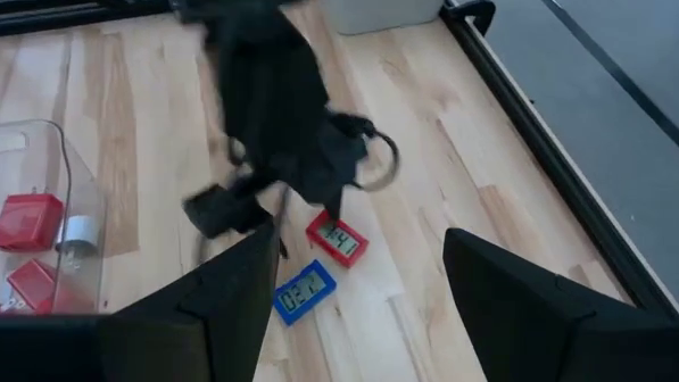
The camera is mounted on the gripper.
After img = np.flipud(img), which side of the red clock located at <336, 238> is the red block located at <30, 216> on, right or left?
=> Left.
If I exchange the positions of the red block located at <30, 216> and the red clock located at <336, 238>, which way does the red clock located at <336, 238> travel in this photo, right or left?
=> Left.
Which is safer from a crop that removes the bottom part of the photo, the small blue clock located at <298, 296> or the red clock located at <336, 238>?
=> The red clock.
